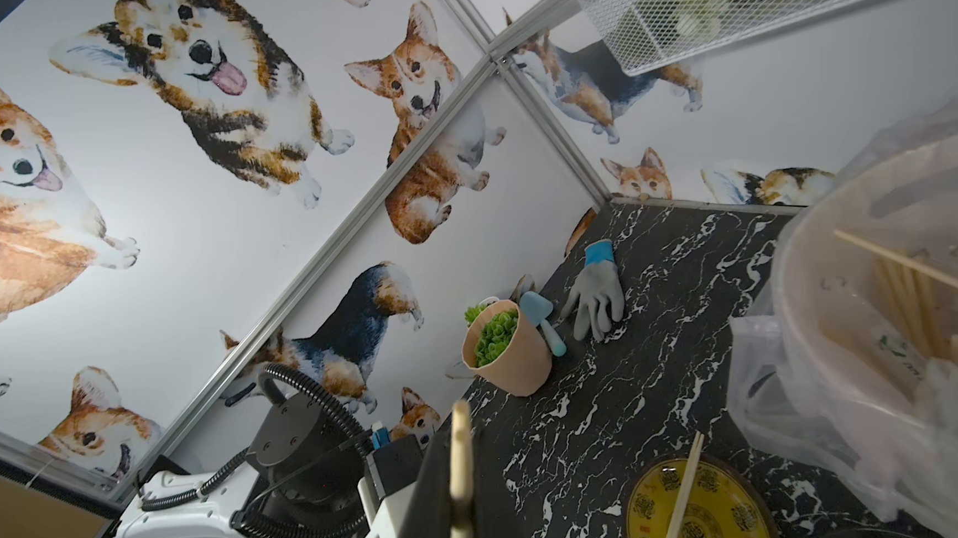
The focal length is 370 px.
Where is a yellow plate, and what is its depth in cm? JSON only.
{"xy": [727, 536], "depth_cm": 37.2}
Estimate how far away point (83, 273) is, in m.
0.581
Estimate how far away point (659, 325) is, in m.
0.576
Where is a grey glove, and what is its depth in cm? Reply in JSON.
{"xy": [598, 288], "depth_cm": 69.3}
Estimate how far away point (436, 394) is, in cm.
84.2
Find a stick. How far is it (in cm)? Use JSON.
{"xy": [697, 444], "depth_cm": 42.5}
